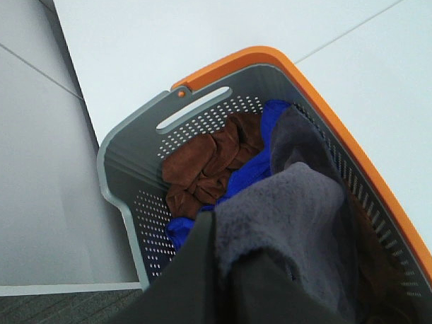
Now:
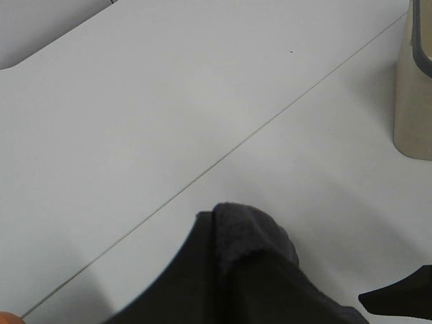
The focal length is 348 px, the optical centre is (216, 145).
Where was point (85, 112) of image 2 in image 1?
out of view
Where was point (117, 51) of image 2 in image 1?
out of view
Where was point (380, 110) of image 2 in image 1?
out of view
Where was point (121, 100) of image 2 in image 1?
out of view
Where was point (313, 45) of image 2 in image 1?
out of view
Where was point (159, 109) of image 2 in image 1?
out of view
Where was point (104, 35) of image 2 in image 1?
out of view
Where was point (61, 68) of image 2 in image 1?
out of view
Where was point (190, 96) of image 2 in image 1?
out of view
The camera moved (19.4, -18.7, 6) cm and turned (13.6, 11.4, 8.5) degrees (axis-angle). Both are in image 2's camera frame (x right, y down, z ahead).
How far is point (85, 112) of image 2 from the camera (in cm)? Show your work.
In image 1: out of view, so can't triangulate
Depth by eye ≈ 74.4 cm
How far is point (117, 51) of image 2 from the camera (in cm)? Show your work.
In image 1: out of view, so can't triangulate
Depth by eye ≈ 82.0 cm
